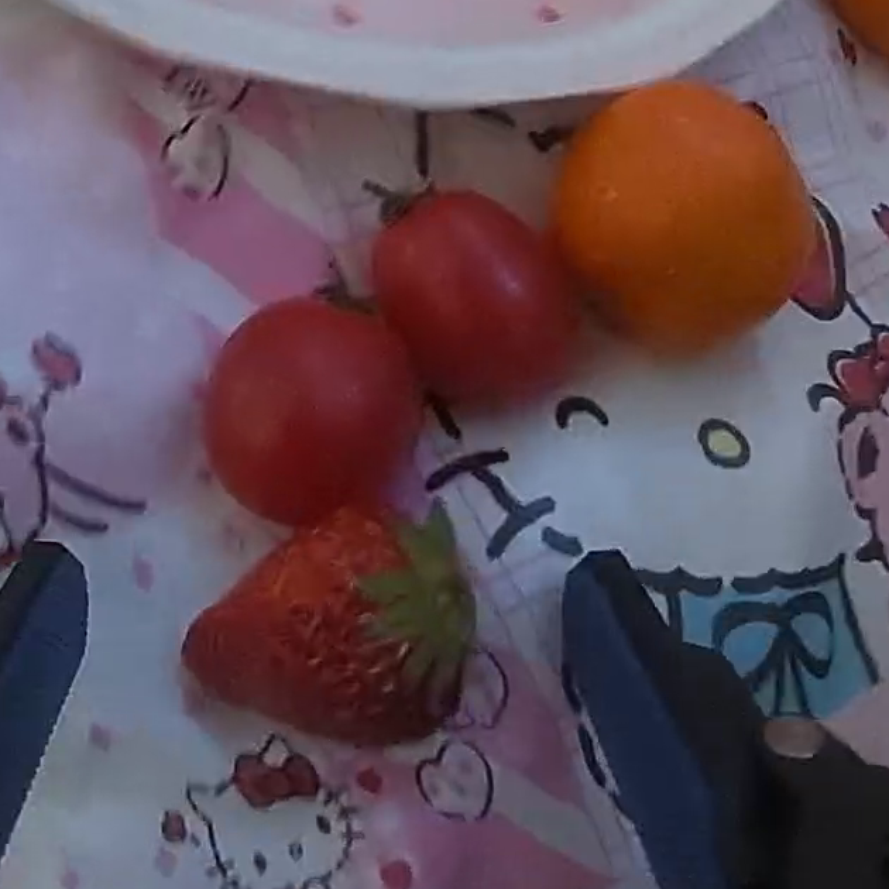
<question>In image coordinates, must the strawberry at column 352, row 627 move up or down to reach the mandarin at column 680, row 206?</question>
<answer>up</answer>
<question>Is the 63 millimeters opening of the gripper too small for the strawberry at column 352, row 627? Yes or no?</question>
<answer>No.</answer>
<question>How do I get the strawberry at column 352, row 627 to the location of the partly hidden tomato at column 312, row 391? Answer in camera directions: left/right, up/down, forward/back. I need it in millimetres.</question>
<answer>left: 5 / up: 27 / forward: 21</answer>
